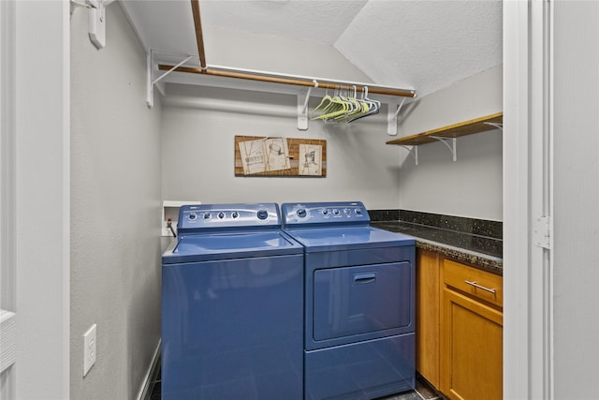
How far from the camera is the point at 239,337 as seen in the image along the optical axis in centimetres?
147

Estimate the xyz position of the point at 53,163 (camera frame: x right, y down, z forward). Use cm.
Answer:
(-55, -8, 64)

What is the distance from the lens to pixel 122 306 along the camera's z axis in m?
1.25

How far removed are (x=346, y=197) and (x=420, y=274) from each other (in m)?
0.94

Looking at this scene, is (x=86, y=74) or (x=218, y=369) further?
(x=218, y=369)

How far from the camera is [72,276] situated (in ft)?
2.61

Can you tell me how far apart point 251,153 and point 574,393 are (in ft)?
6.86

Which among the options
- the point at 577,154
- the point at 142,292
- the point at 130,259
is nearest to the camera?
the point at 577,154

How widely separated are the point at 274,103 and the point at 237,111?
31 cm

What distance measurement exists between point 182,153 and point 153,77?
22.1 inches

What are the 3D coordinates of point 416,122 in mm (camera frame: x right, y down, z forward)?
(1008, -667, 2473)

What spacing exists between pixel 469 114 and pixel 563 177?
1.34 metres

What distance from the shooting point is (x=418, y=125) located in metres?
2.45

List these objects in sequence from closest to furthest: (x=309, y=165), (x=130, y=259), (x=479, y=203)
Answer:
1. (x=130, y=259)
2. (x=479, y=203)
3. (x=309, y=165)

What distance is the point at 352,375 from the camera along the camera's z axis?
166 centimetres

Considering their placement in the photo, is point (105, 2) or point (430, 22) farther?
point (430, 22)

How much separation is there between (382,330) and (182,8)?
1941 millimetres

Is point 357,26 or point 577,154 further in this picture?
point 357,26

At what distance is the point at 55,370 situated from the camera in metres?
0.64

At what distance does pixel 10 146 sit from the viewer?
0.58 meters

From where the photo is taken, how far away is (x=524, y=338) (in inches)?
36.6

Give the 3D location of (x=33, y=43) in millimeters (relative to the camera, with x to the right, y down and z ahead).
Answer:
(-557, -327, 602)

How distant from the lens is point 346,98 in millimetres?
2072
